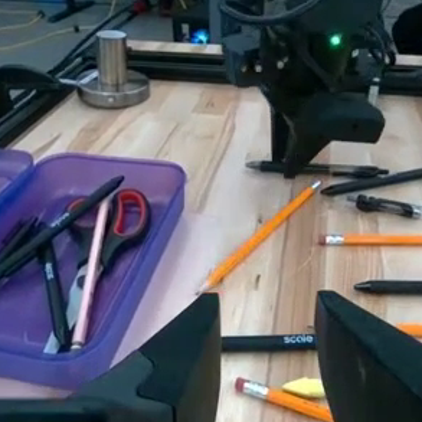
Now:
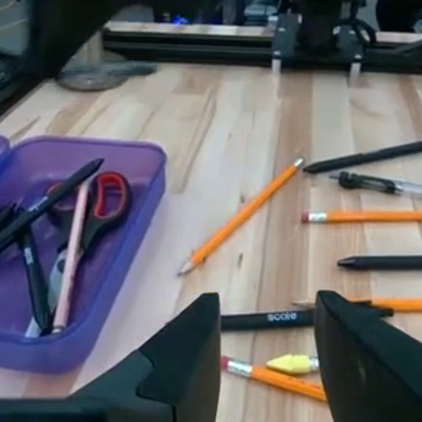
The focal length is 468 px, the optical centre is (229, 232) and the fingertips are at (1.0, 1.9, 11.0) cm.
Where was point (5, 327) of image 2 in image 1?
[24, 342]
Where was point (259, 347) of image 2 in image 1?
[275, 370]
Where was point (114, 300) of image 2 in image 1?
[132, 317]
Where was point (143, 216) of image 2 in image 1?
[161, 235]
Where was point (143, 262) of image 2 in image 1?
[161, 281]
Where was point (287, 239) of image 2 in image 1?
[304, 261]
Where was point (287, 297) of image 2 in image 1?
[303, 320]
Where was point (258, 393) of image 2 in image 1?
[273, 417]
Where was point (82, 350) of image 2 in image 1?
[101, 367]
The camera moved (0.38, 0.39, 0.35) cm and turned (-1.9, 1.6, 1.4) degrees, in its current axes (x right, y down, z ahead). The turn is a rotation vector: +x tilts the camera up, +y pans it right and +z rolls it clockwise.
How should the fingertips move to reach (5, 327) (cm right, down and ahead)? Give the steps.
Same point in image 1: (24, 342)
Lens distortion: small
With the camera's turn undone = (24, 342) rotated by (1.9, -1.6, -1.4) degrees = (12, 332)
Disparity in x = 12 - 5 = 7 px, too small to triangulate
Depth ≈ 30.0 cm
Right of the camera ≈ -14.5 cm
Down from the camera ≈ 6.2 cm
Offset = (right, down, depth) - fingertips = (-14.5, 6.2, 30.0) - (1.0, 1.9, 11.0) = (-15.5, 4.3, 19.0) cm
Between the fingers? no
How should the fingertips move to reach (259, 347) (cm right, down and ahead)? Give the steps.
Same point in image 1: (275, 370)
Lens distortion: small
With the camera's turn undone = (275, 370) rotated by (1.9, -1.6, -1.4) degrees = (265, 352)
Disparity in x = 265 - 259 = 6 px, too small to triangulate
Depth ≈ 29.0 cm
Right of the camera = (x - centre x) * depth / focal length = (259 - 229) * 29.0 / 468 = 1.9 cm
Down from the camera = (y - centre y) * depth / focal length = (347 - 232) * 29.0 / 468 = 7.1 cm
Offset = (right, down, depth) - fingertips = (1.9, 7.1, 29.0) - (1.0, 1.9, 11.0) = (0.9, 5.2, 18.0) cm
Between the fingers? no
